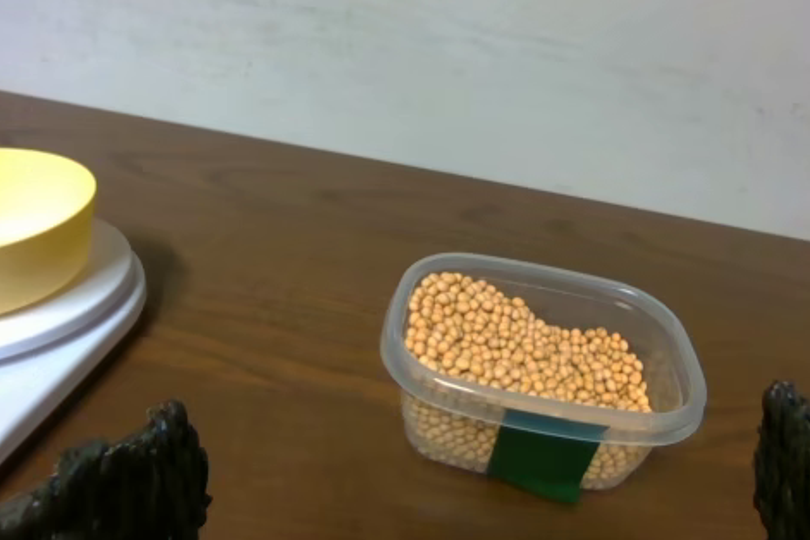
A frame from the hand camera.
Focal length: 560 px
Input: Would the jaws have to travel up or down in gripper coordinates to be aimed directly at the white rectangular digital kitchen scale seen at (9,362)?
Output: To aim directly at the white rectangular digital kitchen scale seen at (9,362), the end effector must shift, in its own frame, down.
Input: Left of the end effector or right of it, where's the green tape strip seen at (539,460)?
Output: Measured against the claw, the green tape strip seen at (539,460) lies right.
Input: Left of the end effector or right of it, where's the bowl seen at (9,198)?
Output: Measured against the claw, the bowl seen at (9,198) lies left.
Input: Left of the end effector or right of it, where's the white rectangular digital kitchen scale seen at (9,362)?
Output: Measured against the claw, the white rectangular digital kitchen scale seen at (9,362) lies left.
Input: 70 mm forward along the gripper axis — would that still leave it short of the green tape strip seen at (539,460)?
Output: Yes
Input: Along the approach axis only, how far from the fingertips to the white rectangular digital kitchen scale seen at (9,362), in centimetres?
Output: The fingertips would draw even with the white rectangular digital kitchen scale seen at (9,362) after a forward move of 15.0 cm.
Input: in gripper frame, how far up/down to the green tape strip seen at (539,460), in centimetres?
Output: In the tool frame, the vertical correction needed to align with the green tape strip seen at (539,460) is 12.6 cm down.
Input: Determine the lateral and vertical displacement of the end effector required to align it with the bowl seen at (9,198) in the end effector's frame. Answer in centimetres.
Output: In the gripper's own frame, pointing the fingers straight at the bowl seen at (9,198) calls for a shift of 26.7 cm left and 3.0 cm down.
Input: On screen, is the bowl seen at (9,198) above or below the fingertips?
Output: The bowl seen at (9,198) appears above the fingertips in the 2D image.
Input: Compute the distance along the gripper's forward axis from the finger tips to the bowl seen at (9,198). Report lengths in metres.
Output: Measured along the approach axis, the fingertips are short of the bowl seen at (9,198) by 0.232 m.
